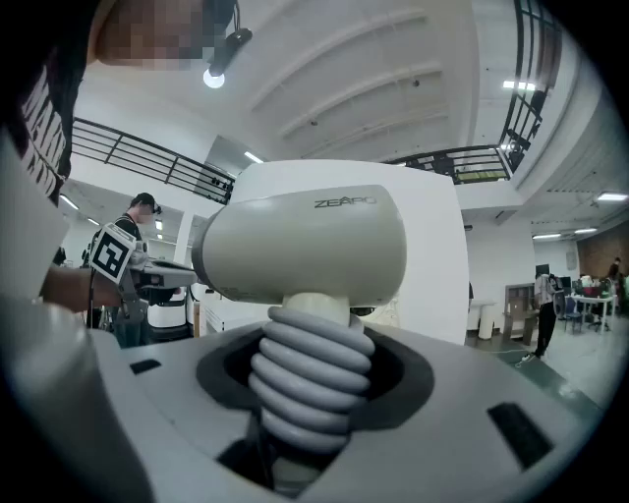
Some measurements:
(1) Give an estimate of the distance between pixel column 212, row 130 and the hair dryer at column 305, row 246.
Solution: 505.8cm
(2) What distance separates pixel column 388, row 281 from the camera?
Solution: 7.8cm
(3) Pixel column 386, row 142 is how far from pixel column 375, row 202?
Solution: 589.9cm
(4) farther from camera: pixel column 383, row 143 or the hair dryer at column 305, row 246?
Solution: pixel column 383, row 143
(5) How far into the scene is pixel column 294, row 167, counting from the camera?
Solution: 192.0cm
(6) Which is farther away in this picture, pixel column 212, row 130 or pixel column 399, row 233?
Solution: pixel column 212, row 130
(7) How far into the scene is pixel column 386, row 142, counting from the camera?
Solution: 409.1cm
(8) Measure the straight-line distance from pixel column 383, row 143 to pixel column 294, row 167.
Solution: 423.2cm
